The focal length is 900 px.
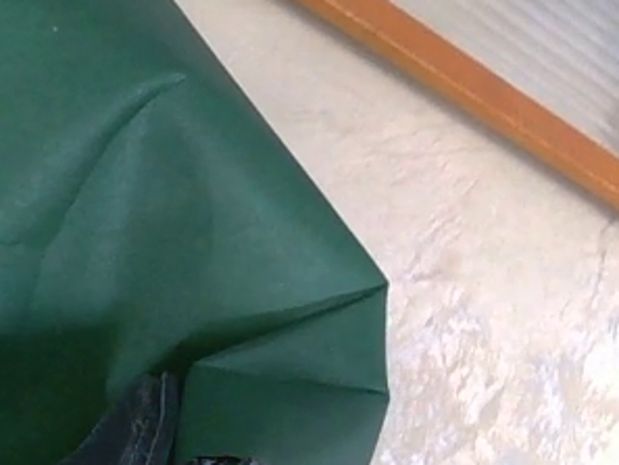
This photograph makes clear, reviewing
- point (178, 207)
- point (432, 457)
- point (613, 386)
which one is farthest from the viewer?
point (613, 386)

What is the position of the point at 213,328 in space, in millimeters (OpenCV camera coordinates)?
(-18, 18, 167)

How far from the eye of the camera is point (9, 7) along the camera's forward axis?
17.4 centimetres

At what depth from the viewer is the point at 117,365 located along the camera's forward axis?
17.2 centimetres

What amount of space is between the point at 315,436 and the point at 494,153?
0.270 m

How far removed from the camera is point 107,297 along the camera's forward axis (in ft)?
0.569

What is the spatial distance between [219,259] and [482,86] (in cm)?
24.2

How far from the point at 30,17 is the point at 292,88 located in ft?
0.606

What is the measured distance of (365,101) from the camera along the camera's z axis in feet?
1.220

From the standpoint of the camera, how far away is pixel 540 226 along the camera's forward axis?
42.2 centimetres

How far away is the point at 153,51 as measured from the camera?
177 millimetres

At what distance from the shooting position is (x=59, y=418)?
175 millimetres

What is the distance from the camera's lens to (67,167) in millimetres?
174

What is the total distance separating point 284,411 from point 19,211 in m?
0.065

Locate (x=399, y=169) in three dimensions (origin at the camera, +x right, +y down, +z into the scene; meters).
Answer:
(0.036, -0.026, 0.377)

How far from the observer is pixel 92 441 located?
10.6cm

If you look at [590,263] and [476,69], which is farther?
[590,263]

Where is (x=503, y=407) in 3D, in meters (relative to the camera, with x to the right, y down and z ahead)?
(0.081, 0.075, 0.391)

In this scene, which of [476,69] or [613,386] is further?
[613,386]

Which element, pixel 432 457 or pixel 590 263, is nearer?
pixel 432 457

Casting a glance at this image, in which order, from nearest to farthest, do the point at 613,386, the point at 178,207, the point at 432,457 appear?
the point at 178,207, the point at 432,457, the point at 613,386

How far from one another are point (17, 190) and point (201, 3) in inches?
7.10
